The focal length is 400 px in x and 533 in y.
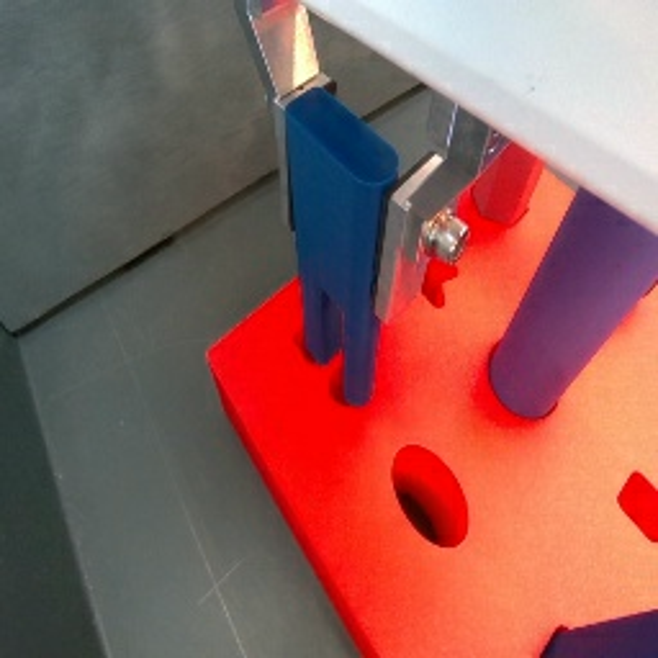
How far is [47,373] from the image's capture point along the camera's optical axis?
0.833 ft

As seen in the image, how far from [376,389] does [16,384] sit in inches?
8.48

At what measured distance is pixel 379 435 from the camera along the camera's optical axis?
18.6 cm

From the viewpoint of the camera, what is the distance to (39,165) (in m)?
0.257

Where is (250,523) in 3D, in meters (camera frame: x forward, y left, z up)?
(0.217, 0.038, -0.078)

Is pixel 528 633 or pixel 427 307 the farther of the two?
pixel 427 307

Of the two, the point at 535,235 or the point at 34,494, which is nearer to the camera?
the point at 34,494

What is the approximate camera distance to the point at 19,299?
0.260 metres

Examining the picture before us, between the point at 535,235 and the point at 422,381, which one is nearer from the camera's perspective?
the point at 422,381

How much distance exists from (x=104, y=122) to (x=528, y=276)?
28.0cm

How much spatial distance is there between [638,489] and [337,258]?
0.164m

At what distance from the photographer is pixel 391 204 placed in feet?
0.366

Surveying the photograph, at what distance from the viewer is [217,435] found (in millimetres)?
238

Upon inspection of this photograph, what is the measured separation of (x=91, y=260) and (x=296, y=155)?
21.0cm

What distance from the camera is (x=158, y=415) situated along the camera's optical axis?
243 mm

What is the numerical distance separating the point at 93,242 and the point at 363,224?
23.2 centimetres

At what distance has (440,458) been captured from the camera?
0.596 ft

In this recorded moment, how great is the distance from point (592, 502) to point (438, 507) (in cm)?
6.6

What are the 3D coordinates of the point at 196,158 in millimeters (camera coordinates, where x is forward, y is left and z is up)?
(300, 93, 98)

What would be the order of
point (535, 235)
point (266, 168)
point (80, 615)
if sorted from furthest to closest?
point (266, 168), point (535, 235), point (80, 615)

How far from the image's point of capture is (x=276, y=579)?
20.5 centimetres

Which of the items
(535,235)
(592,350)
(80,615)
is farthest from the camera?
(535,235)

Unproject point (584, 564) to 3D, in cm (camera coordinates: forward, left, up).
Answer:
(16.3, -10.8, -7.1)
